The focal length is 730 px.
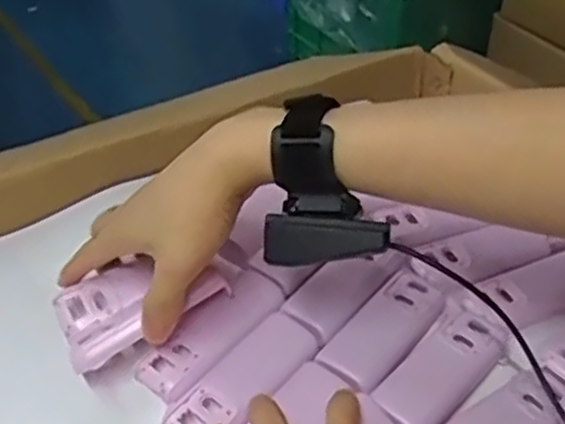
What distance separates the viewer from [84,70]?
6.277ft

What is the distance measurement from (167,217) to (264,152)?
6.6 cm

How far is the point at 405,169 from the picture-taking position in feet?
1.21

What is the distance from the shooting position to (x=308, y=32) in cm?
188.6

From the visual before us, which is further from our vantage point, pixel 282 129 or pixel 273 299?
pixel 273 299

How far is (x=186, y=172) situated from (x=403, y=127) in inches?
4.84

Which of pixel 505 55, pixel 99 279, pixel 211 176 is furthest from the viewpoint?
pixel 505 55

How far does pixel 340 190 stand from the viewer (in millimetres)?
395

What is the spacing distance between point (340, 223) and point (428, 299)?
123 millimetres

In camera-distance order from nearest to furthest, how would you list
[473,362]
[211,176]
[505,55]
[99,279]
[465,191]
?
1. [465,191]
2. [211,176]
3. [473,362]
4. [99,279]
5. [505,55]

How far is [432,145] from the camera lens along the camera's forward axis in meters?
0.36

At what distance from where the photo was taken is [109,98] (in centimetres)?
188.6

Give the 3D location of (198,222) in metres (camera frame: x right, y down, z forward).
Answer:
(-0.046, 0.006, 0.407)

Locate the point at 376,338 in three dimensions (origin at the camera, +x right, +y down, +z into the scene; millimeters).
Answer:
(59, 80, 455)

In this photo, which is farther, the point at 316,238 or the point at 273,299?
the point at 273,299

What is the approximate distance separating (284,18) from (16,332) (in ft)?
5.70

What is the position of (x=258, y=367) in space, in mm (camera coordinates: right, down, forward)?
(-15, 96, 447)

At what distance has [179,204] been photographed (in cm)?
40.4

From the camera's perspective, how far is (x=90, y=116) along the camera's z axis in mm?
1911

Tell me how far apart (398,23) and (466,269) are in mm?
1189

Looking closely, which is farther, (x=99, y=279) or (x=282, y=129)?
(x=99, y=279)

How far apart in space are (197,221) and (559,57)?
1.27 metres

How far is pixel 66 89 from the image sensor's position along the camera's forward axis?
1941 mm
